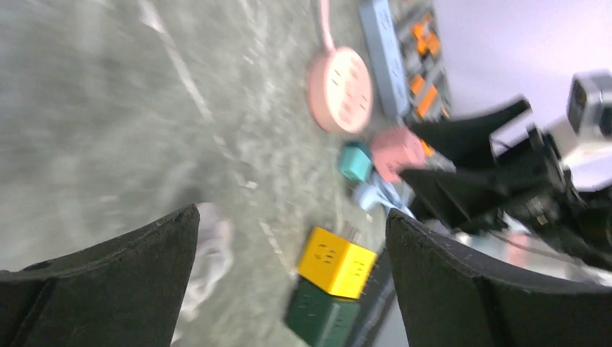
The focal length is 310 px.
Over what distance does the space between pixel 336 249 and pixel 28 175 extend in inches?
10.63

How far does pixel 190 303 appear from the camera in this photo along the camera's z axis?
0.870ft

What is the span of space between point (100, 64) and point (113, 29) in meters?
0.03

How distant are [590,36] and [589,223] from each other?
19.11 inches

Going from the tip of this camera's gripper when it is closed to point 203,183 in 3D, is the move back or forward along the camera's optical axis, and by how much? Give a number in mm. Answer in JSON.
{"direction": "forward", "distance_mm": 122}

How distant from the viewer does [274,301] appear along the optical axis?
347 millimetres

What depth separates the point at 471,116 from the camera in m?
0.34

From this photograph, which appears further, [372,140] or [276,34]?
[372,140]

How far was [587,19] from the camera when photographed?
1.821ft

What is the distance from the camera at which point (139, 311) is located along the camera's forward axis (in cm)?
9.5

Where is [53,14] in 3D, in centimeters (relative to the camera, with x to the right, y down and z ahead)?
(-15.2, -9.7, 18.7)

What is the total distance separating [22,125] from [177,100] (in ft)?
0.32

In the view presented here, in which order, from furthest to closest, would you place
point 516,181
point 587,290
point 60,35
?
1. point 516,181
2. point 60,35
3. point 587,290

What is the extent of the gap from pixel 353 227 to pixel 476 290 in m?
0.40

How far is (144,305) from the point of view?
0.10 metres

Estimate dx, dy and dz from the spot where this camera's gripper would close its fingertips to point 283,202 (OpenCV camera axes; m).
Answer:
(-0.018, 0.012, 0.198)

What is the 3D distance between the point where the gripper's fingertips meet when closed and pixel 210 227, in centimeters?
15.2

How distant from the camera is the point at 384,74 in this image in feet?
1.53

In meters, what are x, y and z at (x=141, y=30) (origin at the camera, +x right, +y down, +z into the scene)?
(-0.119, -0.106, 0.224)

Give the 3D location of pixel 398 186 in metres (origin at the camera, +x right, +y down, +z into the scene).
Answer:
(0.166, 0.020, 0.552)

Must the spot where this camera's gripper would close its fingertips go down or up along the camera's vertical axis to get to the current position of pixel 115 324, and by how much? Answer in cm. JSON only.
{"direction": "down", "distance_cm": 2.3}

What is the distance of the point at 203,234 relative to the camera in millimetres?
273

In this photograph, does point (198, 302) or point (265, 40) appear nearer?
point (198, 302)

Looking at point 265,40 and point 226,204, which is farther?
point 265,40

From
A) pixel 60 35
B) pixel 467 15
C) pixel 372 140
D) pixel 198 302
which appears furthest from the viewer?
pixel 467 15

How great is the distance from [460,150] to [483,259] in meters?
0.31

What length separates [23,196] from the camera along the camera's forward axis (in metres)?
0.18
